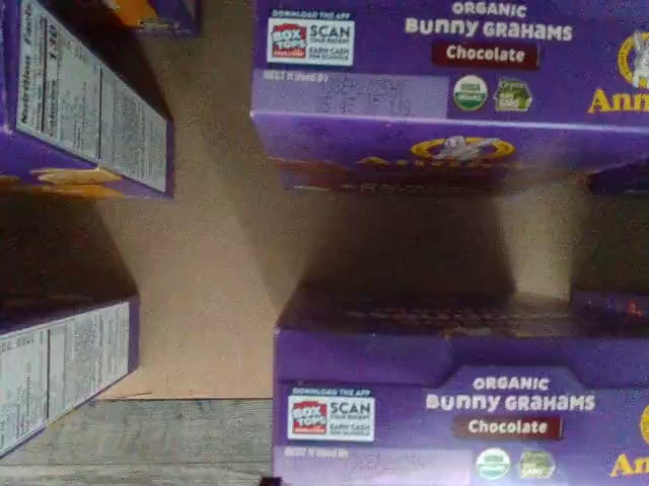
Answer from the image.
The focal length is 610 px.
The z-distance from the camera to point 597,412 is 0.177 metres.
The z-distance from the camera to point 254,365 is 0.378 metres.
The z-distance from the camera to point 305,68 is 0.180 metres.
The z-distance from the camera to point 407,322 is 0.211 metres.
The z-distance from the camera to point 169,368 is 0.377 metres.
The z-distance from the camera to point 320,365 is 0.176 metres.
